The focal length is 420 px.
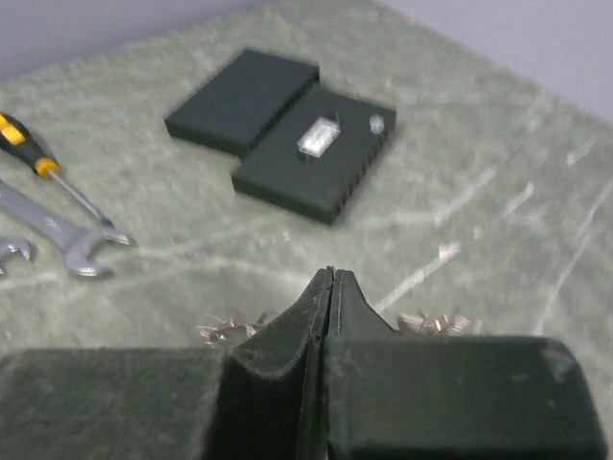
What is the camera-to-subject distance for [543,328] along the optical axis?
0.954 ft

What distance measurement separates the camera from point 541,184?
38.2 cm

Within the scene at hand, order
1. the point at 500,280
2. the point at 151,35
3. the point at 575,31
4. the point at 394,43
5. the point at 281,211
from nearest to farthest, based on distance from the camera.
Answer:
the point at 500,280 → the point at 281,211 → the point at 575,31 → the point at 394,43 → the point at 151,35

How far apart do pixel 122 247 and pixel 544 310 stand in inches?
13.47

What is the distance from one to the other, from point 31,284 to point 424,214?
32.4 centimetres

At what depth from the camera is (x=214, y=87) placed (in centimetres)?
46.1

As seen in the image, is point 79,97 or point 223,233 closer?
point 223,233

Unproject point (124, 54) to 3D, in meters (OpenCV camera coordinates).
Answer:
(-0.235, -0.228, 0.564)

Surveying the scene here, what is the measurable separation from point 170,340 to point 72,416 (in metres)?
0.29

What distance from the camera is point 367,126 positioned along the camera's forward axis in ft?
1.34

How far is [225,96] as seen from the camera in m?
0.45

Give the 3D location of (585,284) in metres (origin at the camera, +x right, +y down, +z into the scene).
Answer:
(0.225, 0.044, 0.311)

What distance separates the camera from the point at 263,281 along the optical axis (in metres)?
0.33

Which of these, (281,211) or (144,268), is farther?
(281,211)

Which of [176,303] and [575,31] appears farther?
[575,31]

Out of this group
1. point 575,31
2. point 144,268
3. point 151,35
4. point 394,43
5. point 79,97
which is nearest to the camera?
point 144,268

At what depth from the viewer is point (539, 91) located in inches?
18.93

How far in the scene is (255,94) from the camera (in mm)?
450

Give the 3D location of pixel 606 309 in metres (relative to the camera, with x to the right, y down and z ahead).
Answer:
(0.233, 0.062, 0.296)

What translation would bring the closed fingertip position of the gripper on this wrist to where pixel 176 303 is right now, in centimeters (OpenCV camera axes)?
(-10.8, 3.7, 17.6)

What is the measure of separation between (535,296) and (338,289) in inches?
10.08

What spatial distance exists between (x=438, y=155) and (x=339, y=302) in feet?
1.13

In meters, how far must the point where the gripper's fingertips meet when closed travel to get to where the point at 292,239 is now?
0.21

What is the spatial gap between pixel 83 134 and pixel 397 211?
337 mm

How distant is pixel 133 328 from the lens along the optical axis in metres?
0.31

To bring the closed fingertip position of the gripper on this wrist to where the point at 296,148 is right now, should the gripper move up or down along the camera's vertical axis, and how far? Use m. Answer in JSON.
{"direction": "up", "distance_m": 0.095}

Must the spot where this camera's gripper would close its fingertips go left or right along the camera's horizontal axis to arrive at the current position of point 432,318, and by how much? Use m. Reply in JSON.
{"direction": "right", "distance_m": 0.083}
